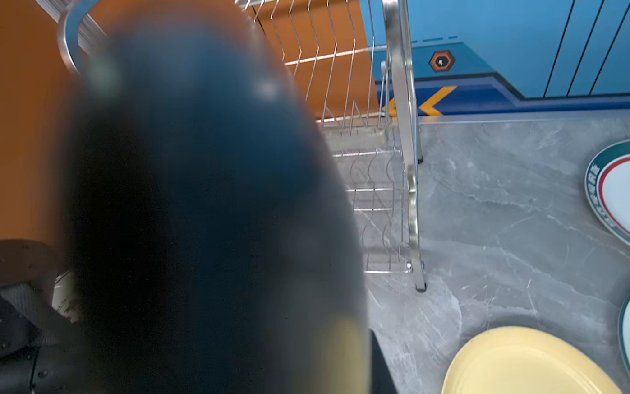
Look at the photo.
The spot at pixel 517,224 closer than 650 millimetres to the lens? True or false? True.
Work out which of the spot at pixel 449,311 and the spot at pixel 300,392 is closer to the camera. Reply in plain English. From the camera's viewpoint, the closer of the spot at pixel 449,311 and the spot at pixel 300,392 is the spot at pixel 300,392.
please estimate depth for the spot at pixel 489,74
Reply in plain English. The spot at pixel 489,74 appears at a camera distance of 528 millimetres.
